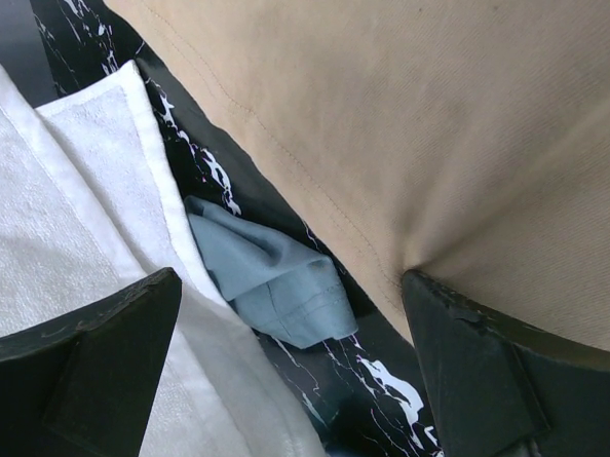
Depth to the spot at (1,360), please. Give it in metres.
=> 0.061 m
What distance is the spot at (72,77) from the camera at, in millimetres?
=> 347 mm
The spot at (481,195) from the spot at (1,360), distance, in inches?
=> 4.3 in
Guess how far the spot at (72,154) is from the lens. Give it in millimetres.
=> 260 mm
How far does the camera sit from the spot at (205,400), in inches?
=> 8.3 in
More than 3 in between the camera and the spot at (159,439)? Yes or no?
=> Yes
